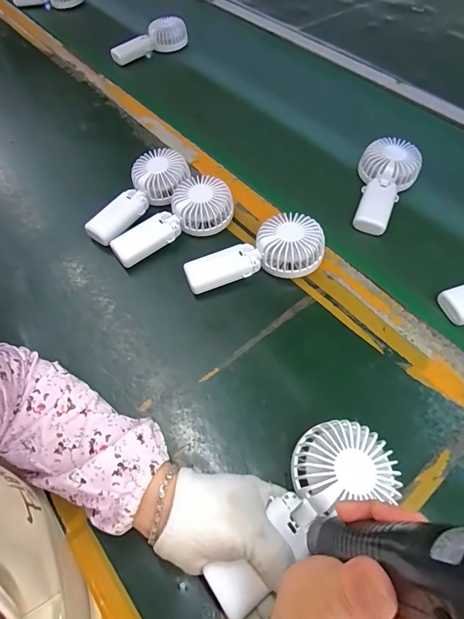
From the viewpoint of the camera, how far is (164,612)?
1.058 ft

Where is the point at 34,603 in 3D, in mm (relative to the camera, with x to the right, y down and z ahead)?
(-127, 187, 245)

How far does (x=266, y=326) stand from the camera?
1.512 feet

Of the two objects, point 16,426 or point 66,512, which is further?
point 66,512

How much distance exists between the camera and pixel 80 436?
320 mm

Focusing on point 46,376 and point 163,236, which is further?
point 163,236

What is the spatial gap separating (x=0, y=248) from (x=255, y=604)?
1.686ft

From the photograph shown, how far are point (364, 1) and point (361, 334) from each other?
37.98 inches

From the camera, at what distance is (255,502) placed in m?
0.311

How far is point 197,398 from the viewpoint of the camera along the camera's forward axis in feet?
1.361

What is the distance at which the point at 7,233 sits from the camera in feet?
1.732

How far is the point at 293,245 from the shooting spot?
46.6cm

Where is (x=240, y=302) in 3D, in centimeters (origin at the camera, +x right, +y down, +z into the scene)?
(1.0, -1.1, 47.9)

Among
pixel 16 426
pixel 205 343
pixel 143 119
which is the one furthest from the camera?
pixel 143 119

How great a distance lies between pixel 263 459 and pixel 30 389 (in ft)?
0.761

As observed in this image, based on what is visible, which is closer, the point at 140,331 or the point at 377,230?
the point at 140,331

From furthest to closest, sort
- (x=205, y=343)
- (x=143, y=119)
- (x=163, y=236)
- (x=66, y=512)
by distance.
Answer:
(x=143, y=119)
(x=163, y=236)
(x=205, y=343)
(x=66, y=512)

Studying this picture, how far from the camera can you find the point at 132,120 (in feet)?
2.153

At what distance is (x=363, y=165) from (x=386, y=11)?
626 millimetres

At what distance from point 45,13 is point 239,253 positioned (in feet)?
3.200

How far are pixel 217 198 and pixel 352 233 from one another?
0.201 m

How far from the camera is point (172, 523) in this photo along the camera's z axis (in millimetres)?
289

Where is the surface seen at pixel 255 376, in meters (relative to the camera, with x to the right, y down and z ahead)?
(0.026, 0.075, 0.432)
